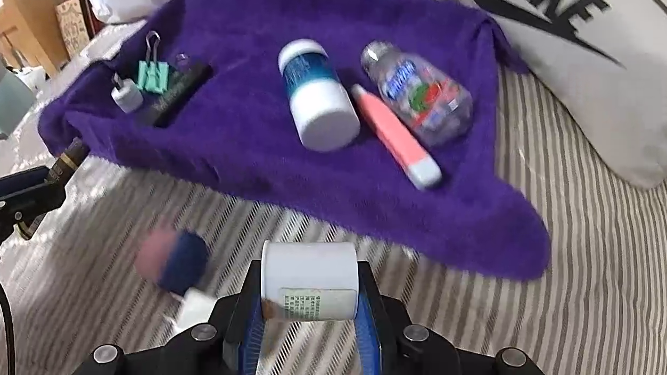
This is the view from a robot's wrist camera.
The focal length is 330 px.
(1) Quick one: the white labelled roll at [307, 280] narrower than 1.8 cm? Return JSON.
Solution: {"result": false}
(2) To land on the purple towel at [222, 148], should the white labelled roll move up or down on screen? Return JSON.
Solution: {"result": "up"}
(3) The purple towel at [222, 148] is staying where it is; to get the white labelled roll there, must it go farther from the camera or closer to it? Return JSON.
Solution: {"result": "farther"}
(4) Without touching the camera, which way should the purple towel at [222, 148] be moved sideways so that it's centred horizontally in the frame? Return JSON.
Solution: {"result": "right"}
